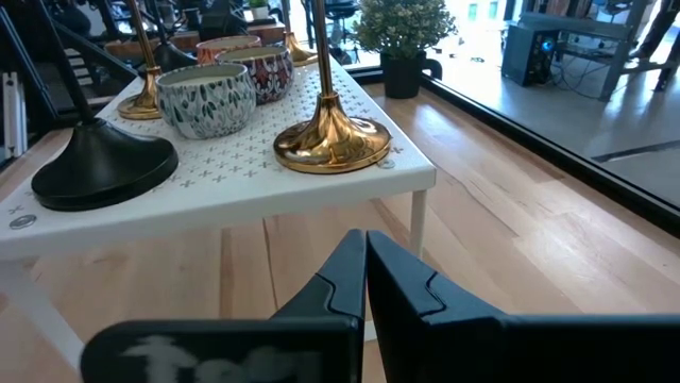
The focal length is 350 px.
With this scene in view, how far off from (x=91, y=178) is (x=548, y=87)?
3802mm

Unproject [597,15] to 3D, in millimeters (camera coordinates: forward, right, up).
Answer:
(2676, 2017, 1397)

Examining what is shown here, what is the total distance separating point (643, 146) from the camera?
218.7cm

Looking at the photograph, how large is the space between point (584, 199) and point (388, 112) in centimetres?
33.8

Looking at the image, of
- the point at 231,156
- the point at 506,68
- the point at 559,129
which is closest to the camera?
the point at 231,156

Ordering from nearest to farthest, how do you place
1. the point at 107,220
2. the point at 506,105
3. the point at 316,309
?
the point at 316,309
the point at 107,220
the point at 506,105

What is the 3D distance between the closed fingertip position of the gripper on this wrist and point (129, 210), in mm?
116

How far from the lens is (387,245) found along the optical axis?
0.092 meters

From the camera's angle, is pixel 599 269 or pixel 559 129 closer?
pixel 599 269

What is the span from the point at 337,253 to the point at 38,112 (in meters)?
0.792

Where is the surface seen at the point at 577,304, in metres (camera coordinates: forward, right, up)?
(0.265, 0.184, -0.085)

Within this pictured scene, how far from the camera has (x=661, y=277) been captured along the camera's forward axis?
28.2 centimetres

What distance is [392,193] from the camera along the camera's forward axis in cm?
17.2

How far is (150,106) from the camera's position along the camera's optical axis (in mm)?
259

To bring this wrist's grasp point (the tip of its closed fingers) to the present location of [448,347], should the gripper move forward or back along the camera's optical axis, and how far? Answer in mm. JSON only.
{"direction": "back", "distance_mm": 60}

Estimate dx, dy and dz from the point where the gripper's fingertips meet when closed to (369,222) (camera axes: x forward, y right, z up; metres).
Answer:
(0.250, 0.020, -0.011)

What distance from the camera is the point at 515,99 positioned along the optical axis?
9.849 ft

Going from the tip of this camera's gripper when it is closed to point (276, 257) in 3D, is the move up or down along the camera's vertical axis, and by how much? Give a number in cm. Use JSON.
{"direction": "down", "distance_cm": 4.0}

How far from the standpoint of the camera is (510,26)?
322.2 cm

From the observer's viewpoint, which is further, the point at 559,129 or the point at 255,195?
the point at 559,129

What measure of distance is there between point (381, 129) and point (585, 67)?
3832 mm

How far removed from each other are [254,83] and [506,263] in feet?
0.842

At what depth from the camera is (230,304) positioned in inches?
11.03

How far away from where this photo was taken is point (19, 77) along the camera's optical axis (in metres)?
0.601

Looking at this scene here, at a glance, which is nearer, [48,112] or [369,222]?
[369,222]

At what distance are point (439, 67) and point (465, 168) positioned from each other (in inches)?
14.94

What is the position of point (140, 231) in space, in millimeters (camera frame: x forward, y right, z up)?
(152, -87, -16)
